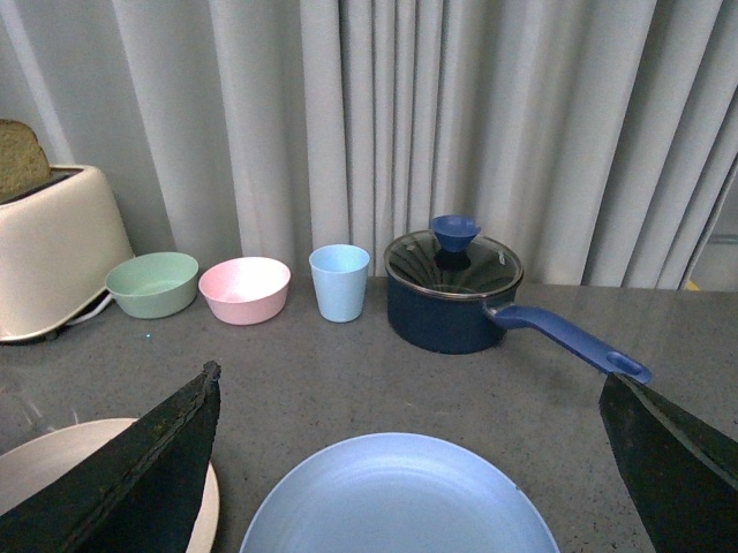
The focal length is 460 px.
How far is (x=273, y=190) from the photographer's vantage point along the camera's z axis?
0.634 m

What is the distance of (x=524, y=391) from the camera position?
1.582 feet

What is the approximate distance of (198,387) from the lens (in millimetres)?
89

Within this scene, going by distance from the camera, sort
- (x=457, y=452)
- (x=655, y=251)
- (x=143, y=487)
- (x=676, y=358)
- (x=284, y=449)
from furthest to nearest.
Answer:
(x=655, y=251) → (x=676, y=358) → (x=284, y=449) → (x=457, y=452) → (x=143, y=487)

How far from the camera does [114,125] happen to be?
0.621 meters

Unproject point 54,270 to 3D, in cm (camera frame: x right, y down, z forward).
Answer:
(-37.2, -1.4, 53.7)

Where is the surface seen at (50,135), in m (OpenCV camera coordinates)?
(-0.421, -0.194, 0.599)

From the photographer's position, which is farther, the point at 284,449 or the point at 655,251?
the point at 655,251

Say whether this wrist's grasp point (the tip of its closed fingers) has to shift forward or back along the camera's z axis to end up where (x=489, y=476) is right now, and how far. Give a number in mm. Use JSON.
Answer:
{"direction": "forward", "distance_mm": 270}

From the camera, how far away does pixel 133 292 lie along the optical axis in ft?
2.031

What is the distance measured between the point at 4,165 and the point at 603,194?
74.1 cm

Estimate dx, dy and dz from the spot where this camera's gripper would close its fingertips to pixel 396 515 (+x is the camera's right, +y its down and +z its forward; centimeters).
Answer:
(1.3, 16.1, 25.8)

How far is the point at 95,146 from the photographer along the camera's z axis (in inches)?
24.68

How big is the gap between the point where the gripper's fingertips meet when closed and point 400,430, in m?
0.359

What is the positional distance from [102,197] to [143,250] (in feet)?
0.436

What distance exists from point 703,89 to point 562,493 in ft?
1.546

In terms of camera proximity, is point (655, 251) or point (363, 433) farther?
point (655, 251)

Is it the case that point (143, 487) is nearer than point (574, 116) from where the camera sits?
Yes

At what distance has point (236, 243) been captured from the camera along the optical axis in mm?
706

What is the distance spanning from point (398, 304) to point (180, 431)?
0.467 meters

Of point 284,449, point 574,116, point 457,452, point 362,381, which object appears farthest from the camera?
point 574,116

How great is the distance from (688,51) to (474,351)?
0.401m

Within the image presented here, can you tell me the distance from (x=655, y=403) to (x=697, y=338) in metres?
0.599

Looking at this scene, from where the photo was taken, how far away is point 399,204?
0.622 meters

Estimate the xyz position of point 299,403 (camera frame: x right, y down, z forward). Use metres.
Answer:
(-0.071, 0.123, 0.464)

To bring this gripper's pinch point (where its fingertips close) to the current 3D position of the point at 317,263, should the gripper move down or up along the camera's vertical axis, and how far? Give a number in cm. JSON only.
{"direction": "up", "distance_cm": 4.7}

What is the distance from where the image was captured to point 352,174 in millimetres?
608
